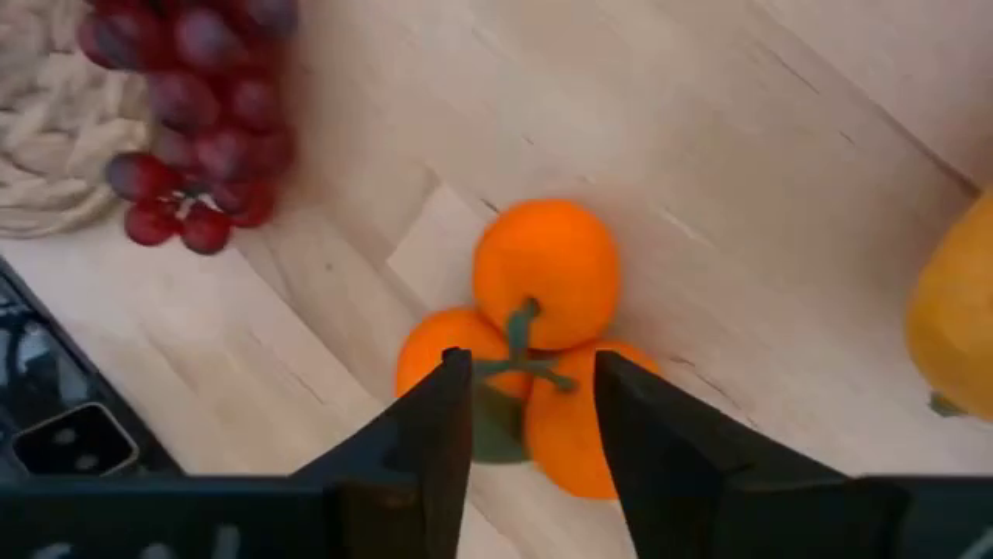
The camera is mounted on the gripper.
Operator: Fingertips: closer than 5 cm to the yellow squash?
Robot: No.
